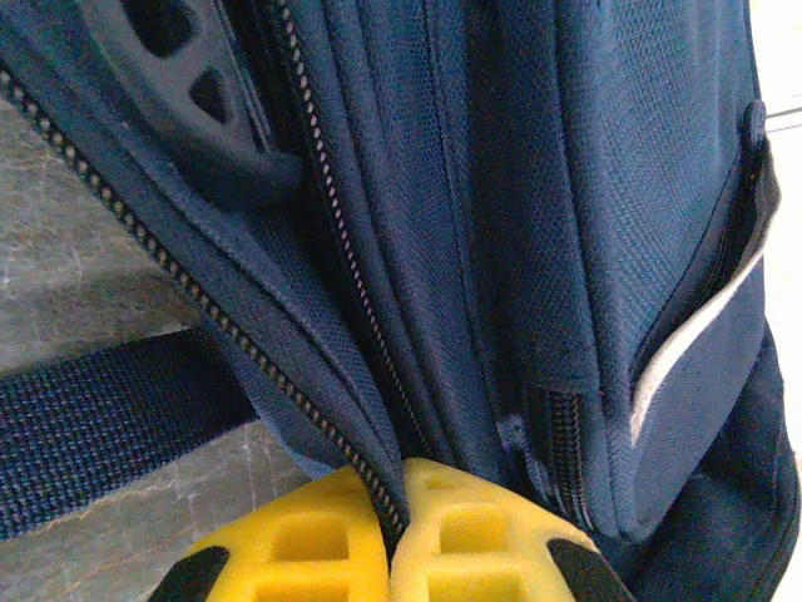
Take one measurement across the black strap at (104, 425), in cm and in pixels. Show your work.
Actual size ≈ 2.7 cm
Edges: (75, 358), (130, 482)
Apparent size = √((130 - 75)² + (482 - 358)²) = 136 px
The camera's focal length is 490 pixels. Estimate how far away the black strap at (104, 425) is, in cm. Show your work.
Depth = focal length · actual size / apparent size = 490 · 2.7 / 136 = 9.7 cm
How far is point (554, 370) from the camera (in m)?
0.091
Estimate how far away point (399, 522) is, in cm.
6.7
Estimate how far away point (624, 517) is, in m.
0.107
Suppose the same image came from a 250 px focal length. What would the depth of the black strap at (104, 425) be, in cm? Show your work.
Depth = focal length · actual size / apparent size = 250 · 2.7 / 136 = 5.0 cm
